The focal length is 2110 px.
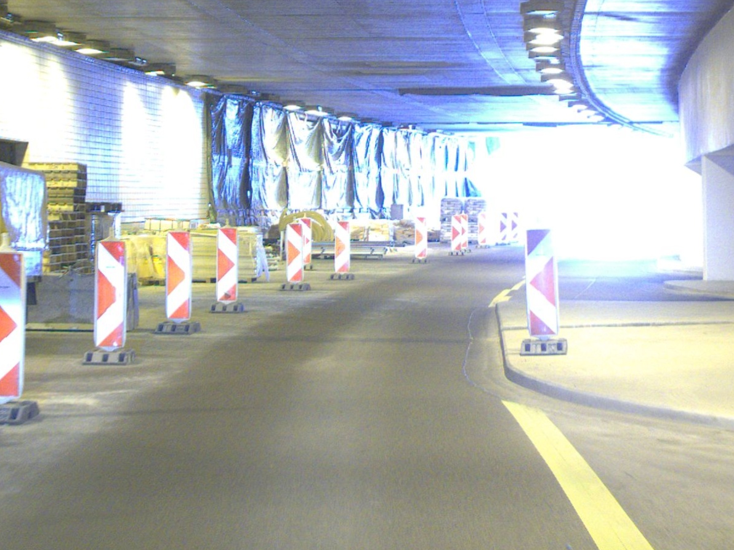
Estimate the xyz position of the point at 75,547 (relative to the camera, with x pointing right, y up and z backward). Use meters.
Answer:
(-1.30, -1.21, -9.39)

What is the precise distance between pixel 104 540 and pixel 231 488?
1932 millimetres

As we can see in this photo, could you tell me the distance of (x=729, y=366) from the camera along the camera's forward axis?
1792cm

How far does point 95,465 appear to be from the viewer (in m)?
12.4

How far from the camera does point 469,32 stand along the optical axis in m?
36.0

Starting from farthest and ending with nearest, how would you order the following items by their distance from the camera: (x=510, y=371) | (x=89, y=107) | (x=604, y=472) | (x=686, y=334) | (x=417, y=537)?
(x=89, y=107) > (x=686, y=334) > (x=510, y=371) > (x=604, y=472) > (x=417, y=537)

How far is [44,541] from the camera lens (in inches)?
376

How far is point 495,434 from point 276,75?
119 feet

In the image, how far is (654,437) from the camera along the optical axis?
14.2 metres

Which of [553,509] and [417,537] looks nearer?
[417,537]

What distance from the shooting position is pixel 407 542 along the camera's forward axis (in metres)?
9.79

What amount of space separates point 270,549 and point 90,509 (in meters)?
1.51

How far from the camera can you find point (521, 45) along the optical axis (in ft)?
129

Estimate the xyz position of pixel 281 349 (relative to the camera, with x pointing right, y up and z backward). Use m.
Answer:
(-0.90, -0.78, -22.21)

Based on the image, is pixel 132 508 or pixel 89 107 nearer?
pixel 132 508

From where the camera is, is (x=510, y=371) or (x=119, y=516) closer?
(x=119, y=516)

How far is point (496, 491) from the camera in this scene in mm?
11512

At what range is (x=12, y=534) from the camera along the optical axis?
9.77 metres

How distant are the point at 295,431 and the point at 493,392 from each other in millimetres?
3466

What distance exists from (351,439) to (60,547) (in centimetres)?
475

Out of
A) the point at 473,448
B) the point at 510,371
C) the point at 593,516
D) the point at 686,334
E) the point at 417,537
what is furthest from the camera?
the point at 686,334

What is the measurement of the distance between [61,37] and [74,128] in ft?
10.7

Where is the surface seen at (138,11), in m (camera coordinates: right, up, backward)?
(-3.49, 4.01, -32.20)
